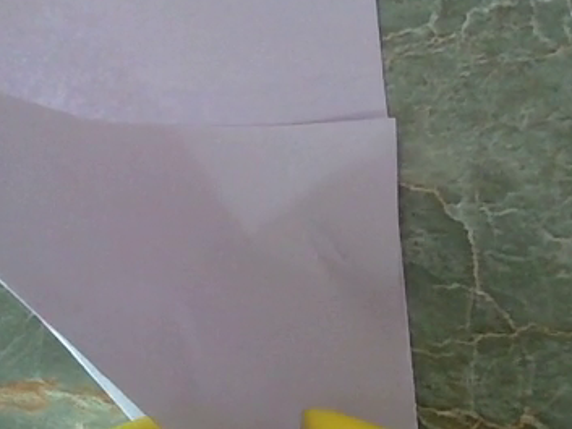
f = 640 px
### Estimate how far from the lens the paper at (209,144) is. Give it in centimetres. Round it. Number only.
11

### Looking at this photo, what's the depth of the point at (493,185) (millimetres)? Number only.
101

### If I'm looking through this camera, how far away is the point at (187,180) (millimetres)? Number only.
109

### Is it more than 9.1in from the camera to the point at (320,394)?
no

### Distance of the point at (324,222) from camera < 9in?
yes

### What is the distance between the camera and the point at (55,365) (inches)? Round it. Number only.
5

